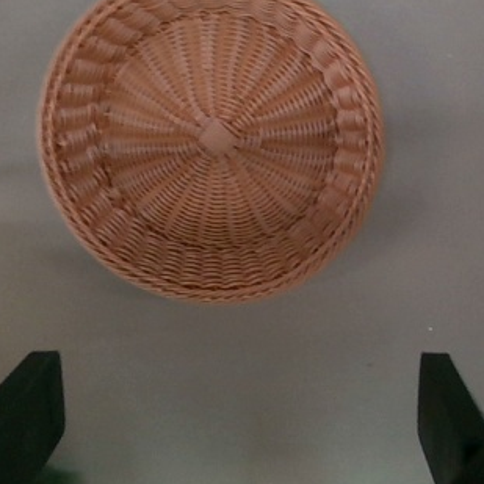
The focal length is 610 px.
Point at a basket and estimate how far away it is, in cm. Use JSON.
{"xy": [212, 135], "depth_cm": 55.7}
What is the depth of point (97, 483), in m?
0.67
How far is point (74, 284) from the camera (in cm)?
60.6
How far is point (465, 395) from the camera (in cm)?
12.6
